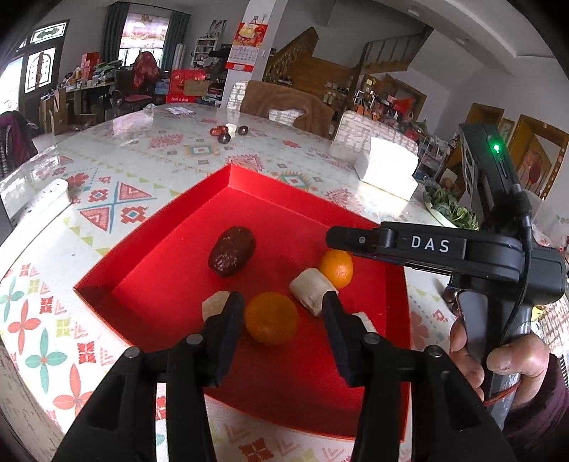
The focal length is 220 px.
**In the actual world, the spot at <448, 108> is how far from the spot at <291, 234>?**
A straight line from the spot at <448, 108> to the spot at <291, 234> would be 525.7 centimeters long.

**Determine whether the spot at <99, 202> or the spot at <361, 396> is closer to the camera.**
Of the two, the spot at <99, 202> and the spot at <361, 396>, the one nearest the camera is the spot at <361, 396>.

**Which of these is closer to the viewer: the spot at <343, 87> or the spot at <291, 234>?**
Comparing the spot at <343, 87> with the spot at <291, 234>, the nearer to the camera is the spot at <291, 234>.

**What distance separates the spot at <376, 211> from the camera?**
The picture puts the spot at <376, 211> at a depth of 36.3 centimeters.

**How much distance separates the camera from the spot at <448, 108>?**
The camera sees the spot at <448, 108> at a depth of 301.7 centimeters.

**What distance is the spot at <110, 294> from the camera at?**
In this image, the depth of the spot at <110, 294> is roughly 12.8 centimeters.

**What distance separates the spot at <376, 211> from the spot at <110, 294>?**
Going straight from the spot at <376, 211> to the spot at <110, 294> covers 39.2 centimeters.

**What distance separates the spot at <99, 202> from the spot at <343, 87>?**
From the spot at <99, 202> to the spot at <343, 87> it is 409.2 centimeters.

